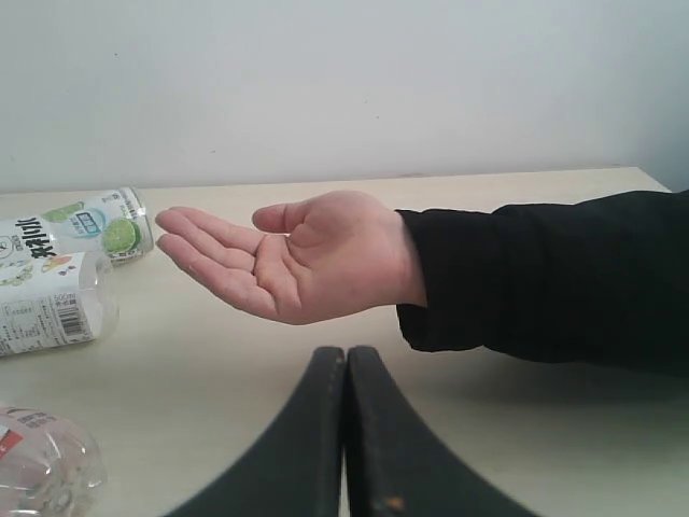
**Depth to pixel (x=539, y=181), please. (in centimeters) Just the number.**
67.3

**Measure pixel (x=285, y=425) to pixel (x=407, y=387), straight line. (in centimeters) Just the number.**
31.3

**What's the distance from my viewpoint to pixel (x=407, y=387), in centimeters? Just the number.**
38.2

